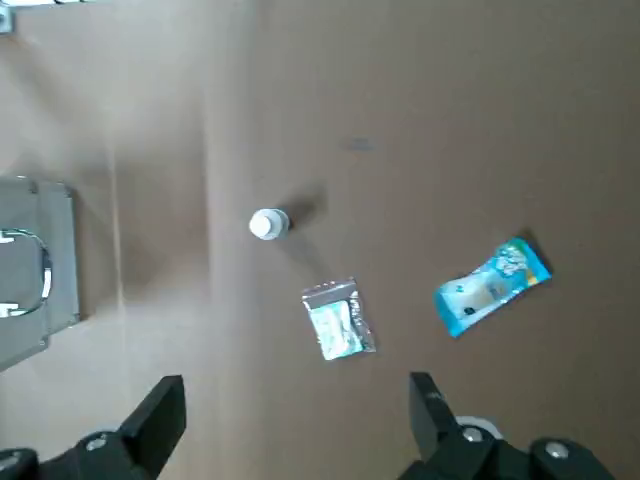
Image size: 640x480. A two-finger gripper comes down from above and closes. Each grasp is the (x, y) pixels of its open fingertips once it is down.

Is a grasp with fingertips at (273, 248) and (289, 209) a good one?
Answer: No

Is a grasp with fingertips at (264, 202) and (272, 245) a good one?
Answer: Yes

